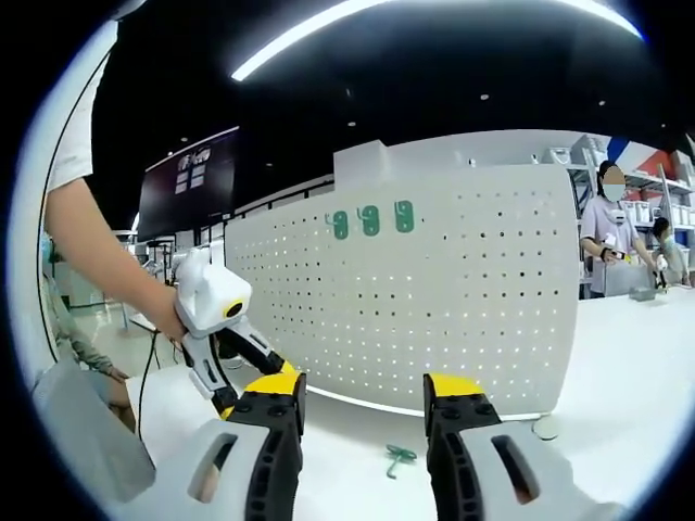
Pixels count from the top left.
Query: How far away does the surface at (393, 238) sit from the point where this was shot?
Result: It's 318 millimeters away.
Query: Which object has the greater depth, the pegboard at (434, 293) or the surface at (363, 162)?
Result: The surface at (363, 162) is more distant.
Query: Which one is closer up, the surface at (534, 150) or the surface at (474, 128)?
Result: The surface at (534, 150), I think.
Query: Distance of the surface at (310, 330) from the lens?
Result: Close to 403 millimeters.
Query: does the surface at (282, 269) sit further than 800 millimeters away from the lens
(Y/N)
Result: N
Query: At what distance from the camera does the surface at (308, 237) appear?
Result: Looks like 388 millimeters.
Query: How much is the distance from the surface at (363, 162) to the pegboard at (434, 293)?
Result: About 2958 millimeters, straight-line.
